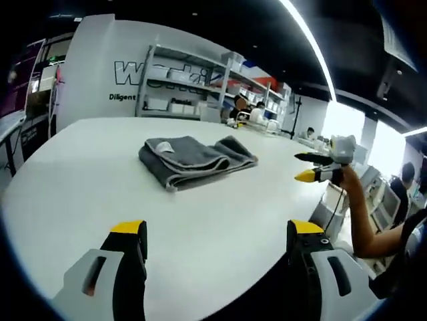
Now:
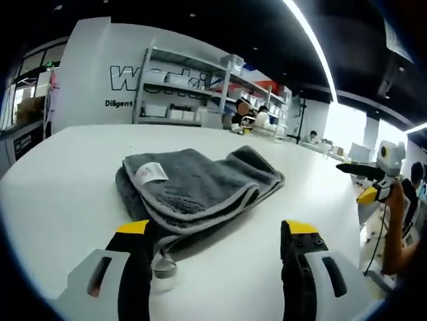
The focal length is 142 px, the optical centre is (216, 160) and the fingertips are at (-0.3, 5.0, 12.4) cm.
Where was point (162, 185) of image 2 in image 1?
[171, 154]
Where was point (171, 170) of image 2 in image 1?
[176, 147]
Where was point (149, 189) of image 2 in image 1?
[164, 154]
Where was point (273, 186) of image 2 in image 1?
[245, 163]
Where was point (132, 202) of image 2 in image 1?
[153, 162]
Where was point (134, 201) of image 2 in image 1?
[155, 161]
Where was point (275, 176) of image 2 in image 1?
[249, 158]
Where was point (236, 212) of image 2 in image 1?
[212, 170]
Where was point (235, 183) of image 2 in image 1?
[214, 155]
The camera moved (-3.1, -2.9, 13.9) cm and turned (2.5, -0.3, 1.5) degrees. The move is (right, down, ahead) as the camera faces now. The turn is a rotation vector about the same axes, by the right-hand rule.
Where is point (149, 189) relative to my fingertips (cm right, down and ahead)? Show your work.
In image 1: (164, 154)
Lens distortion: too large to triangulate
Depth ≈ 13.8 cm
Right of the camera ≈ -7.2 cm
Down from the camera ≈ 3.1 cm
Offset = (right, down, depth) − fingertips = (-7.2, 3.1, 13.8) − (-0.3, 5.0, 12.4) = (-6.9, -1.9, 1.4) cm
Between the fingers? no
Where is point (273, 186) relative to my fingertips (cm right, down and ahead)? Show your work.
In image 1: (245, 163)
Lens distortion: too large to triangulate
Depth ≈ 29.0 cm
Right of the camera ≈ 12.5 cm
Down from the camera ≈ 5.6 cm
Offset = (right, down, depth) − fingertips = (12.5, 5.6, 29.0) − (-0.3, 5.0, 12.4) = (12.8, 0.6, 16.6) cm
Between the fingers? no
